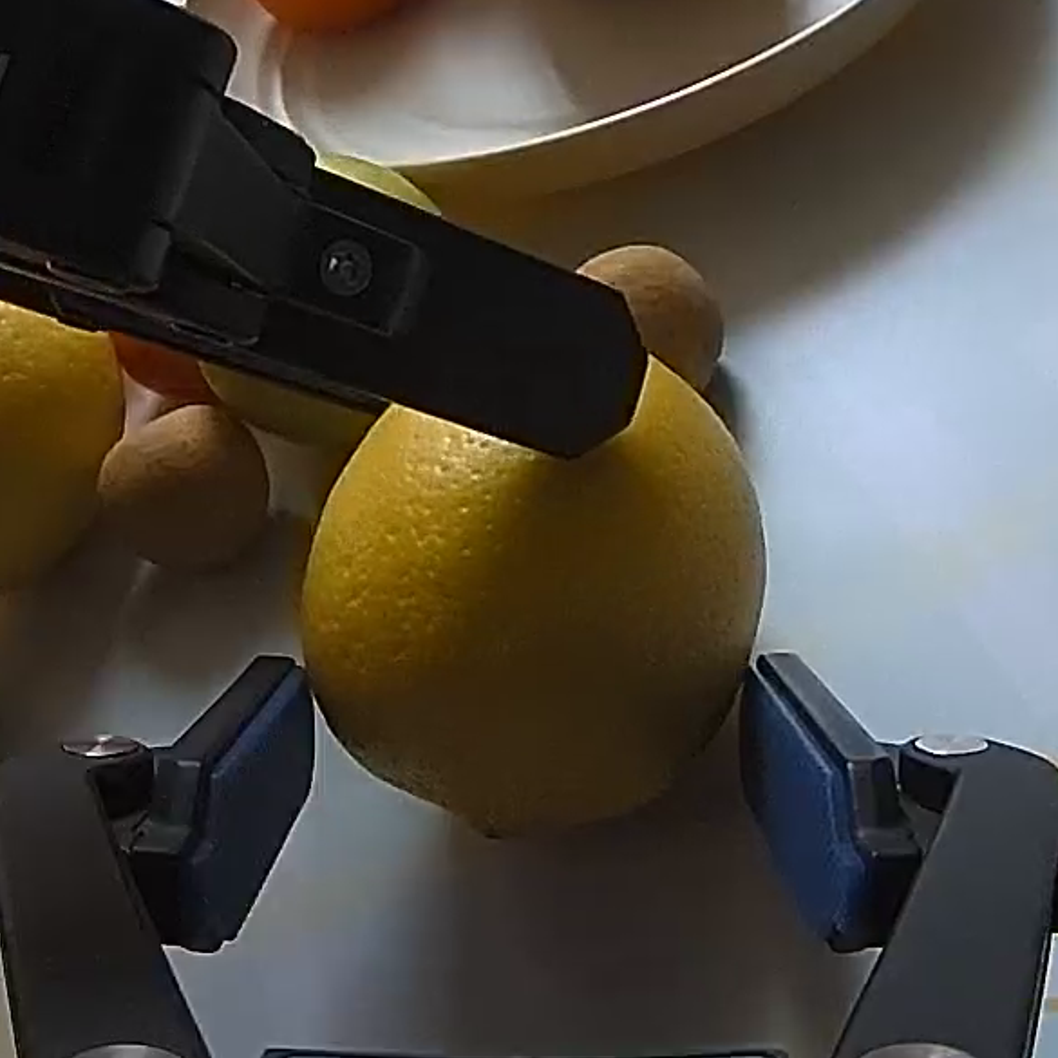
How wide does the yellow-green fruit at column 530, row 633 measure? roughly 4.7 centimeters
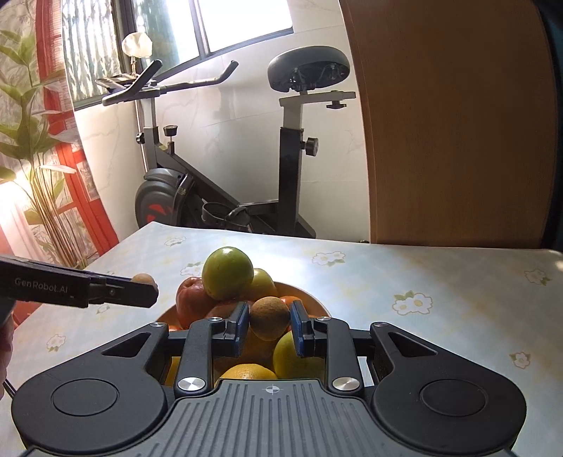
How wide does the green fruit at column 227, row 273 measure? roughly 4.8 centimeters
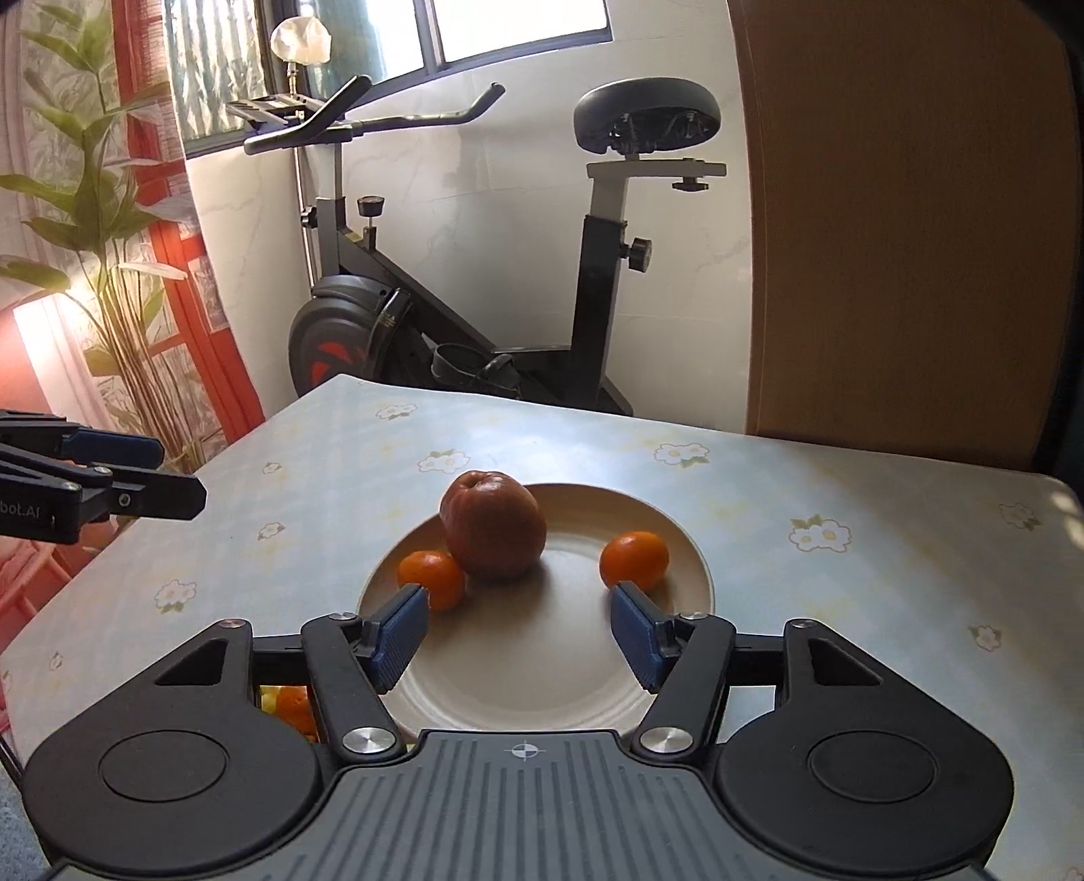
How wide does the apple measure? roughly 6.0 centimeters
